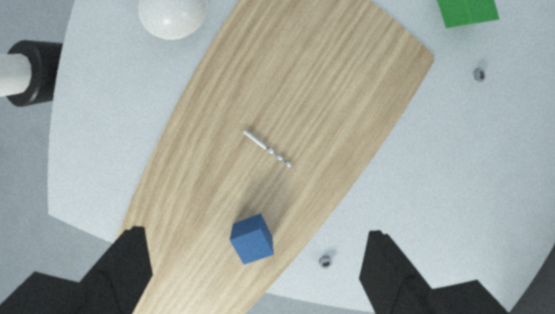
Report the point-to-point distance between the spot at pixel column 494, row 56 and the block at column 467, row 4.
around 11.6 cm

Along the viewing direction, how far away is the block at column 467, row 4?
around 21.9 cm

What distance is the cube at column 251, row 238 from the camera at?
around 29.0 cm

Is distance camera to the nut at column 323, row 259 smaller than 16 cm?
no

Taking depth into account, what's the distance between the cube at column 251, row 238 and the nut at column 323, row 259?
around 10.8 cm

